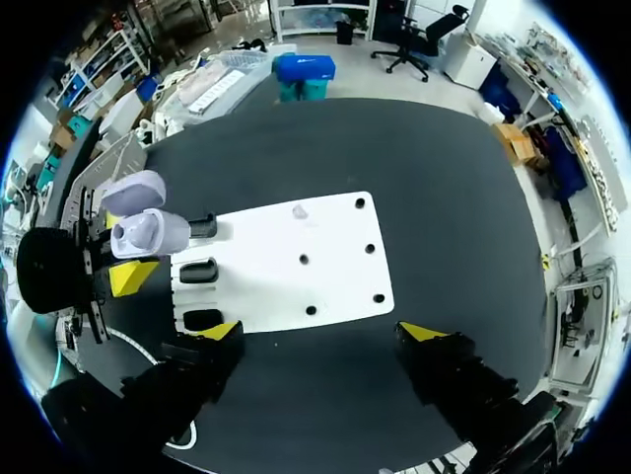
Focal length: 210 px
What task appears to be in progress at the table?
Handling a pale lavender object

Tell me the distance from the viewpoint to the surface at (251, 153). Roughly is fine.
12 in

The spot at (301, 209) is how far from the camera? Roughly is fine.
9 in

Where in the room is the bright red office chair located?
The office chair, which stands in the background towards the upper right, is black rather than red.

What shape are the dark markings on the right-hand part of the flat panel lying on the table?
Round

whether the surface at (263, 132) is farther from the viewer than the surface at (450, 320)
yes

Tell me how far into the scene the white board at (277, 277) sits, measured from the camera. Roughly is fine.
10 in

